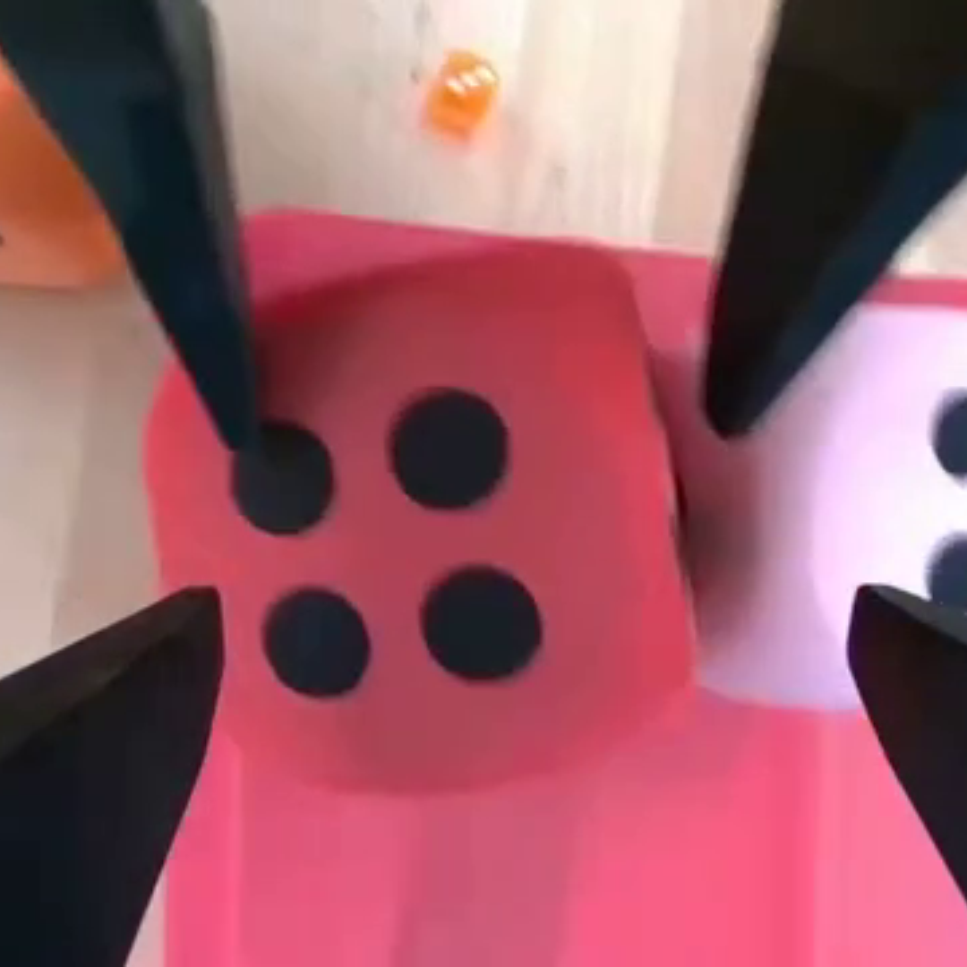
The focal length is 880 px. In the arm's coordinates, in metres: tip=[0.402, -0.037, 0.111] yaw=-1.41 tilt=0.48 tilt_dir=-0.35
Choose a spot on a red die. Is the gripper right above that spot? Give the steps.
Red die: pixel (431, 546)
Where the gripper would land: (525, 619)
Error right in the image ≈ -0.013 m
Error up in the image ≈ 0.010 m
Image right, in the arm's axes = (cos(yaw), sin(yaw)) = (cos(-1.41), sin(-1.41)) = (0.160, -0.987)
Image up, in the arm's axes = (-sin(yaw), cos(yaw)) = (0.987, 0.160)
Move = error right × image right + error up × image up = -0.013 × (0.160, -0.987) + 0.010 × (0.987, 0.160) = (0.008, 0.014) m
New position = tip + move = (0.402, -0.037) + (0.008, 0.014) = (0.410, -0.023) m
Distance to move = √(0.008² + 0.014²) = 0.016 m
Lined up (within 0.02 m)? 0.016 < 0.02, so yes
